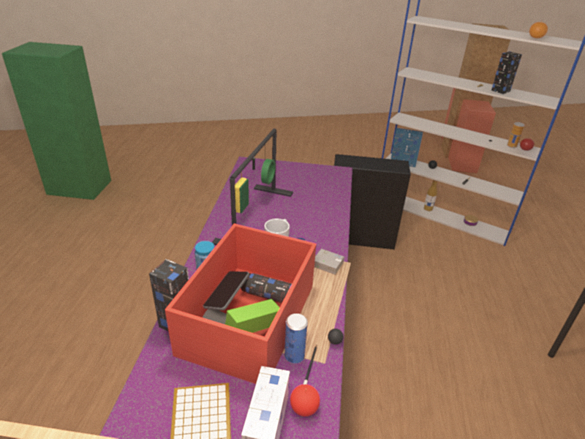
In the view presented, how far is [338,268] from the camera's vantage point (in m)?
1.46

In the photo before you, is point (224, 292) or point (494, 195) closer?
point (224, 292)

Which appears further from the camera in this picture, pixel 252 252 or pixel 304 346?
pixel 252 252

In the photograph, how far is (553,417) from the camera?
1830 mm

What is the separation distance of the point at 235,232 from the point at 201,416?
1.764 ft

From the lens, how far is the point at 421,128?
8.879ft

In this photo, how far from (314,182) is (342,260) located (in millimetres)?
540

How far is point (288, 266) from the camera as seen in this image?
1381 mm

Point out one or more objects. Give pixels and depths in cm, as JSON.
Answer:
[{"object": "block", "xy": [253, 316], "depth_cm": 112.8}, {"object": "sponge", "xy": [242, 194], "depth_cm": 144.7}, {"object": "ball", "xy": [335, 336], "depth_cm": 120.1}, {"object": "phone", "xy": [226, 290], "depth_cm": 123.0}]

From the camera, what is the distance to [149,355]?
46.26 inches

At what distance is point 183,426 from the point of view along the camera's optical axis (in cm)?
100.7

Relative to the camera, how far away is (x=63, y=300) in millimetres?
2246

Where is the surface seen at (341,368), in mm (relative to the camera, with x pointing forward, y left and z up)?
(1166, -125, -381)

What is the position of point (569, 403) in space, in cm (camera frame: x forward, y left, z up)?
(188.5, -114.7, -76.2)

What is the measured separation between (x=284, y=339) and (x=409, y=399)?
3.146ft

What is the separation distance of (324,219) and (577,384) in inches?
52.85

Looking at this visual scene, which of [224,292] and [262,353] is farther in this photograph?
[224,292]

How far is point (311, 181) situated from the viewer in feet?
6.36
